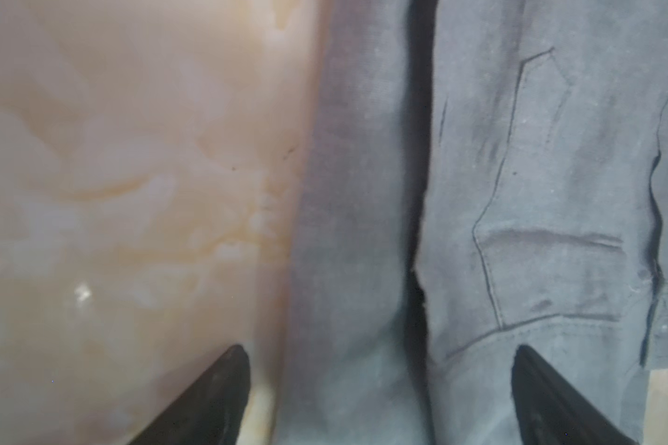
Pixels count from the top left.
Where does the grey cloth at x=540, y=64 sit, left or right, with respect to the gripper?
right
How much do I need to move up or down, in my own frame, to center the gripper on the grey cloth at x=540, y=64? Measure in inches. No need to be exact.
About 3 inches up.
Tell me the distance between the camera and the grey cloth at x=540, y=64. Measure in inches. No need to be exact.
4 inches, roughly.
